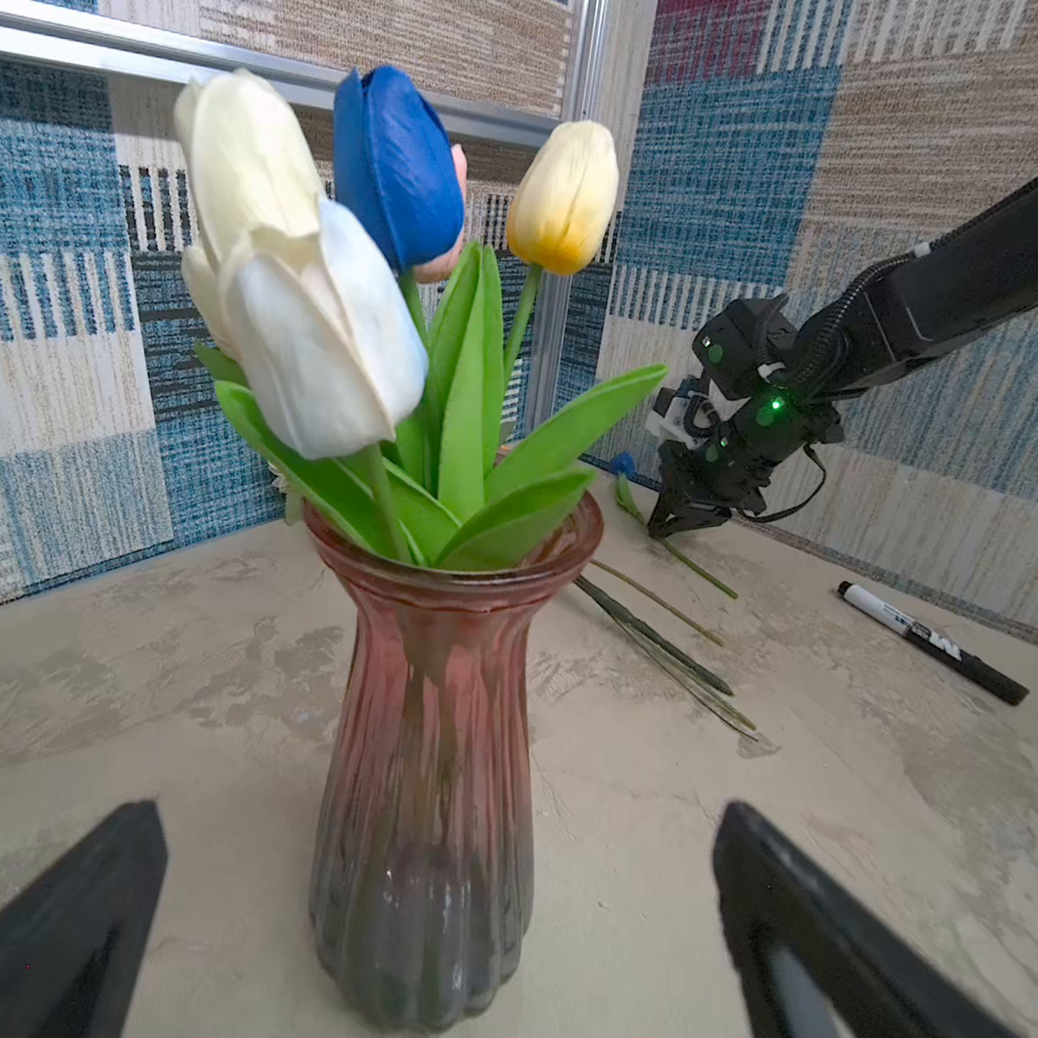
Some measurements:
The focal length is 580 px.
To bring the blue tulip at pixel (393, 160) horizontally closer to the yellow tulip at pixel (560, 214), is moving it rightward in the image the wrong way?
no
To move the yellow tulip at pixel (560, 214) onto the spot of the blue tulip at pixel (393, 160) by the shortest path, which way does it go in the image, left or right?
left
